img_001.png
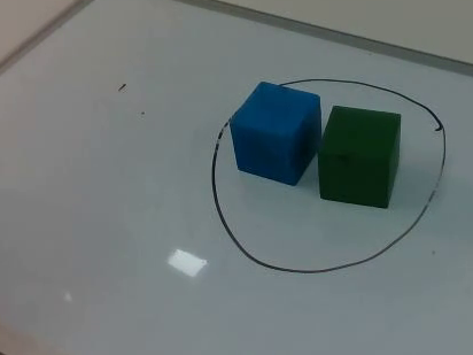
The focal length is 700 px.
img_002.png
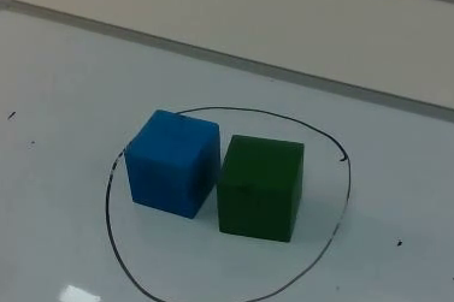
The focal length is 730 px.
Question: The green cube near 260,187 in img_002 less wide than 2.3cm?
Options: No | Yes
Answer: No

